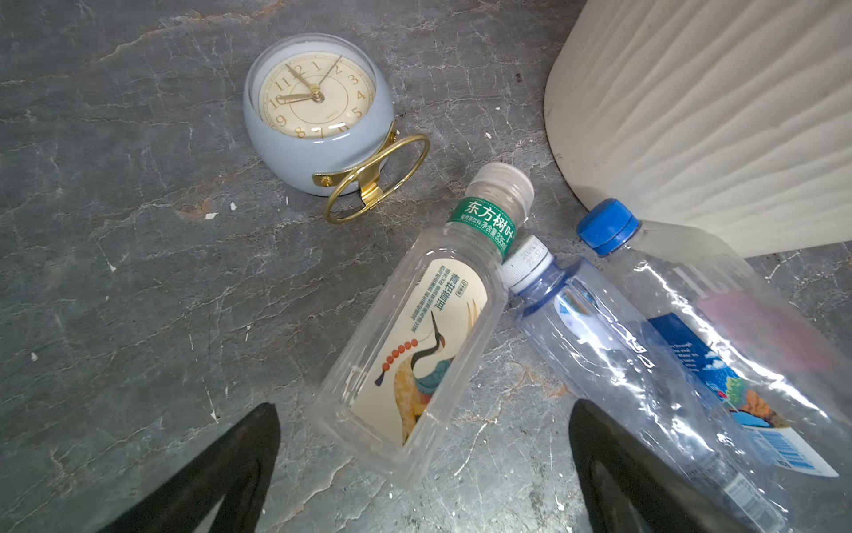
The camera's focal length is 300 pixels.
Input: Are both of these false from the camera's view: 'the grey alarm clock located at (317, 116) is right of the gripper' and 'the gripper is left of the grey alarm clock located at (317, 116)'?
Output: yes
Input: If a divider were set up midway between the crane-label bottle located at (415, 341) and the white-capped bottle located at (613, 351), which compartment would the white-capped bottle located at (613, 351) end up in, from the camera's view: left or right?
Output: right
Input: Slicing the image top to bottom at a point between the crane-label bottle located at (415, 341) and the white-capped bottle located at (613, 351), would the crane-label bottle located at (415, 341) be in the left or right half?
Output: left
